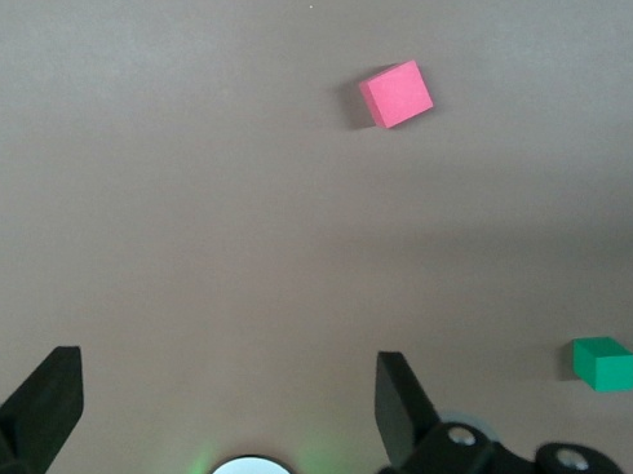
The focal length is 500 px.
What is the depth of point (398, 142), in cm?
64.2
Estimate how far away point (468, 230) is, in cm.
66.1
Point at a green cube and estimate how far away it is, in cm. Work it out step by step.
Position in the image: (602, 362)
Edge pixels: (603, 337), (603, 390)
Size in the image = 390 - 337 = 53 px
Actual size ~ 7.0 cm
Distance from the camera = focal length * actual size / size in the image = 500 * 7.0 / 53 = 66.0 cm
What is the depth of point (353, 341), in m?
0.694
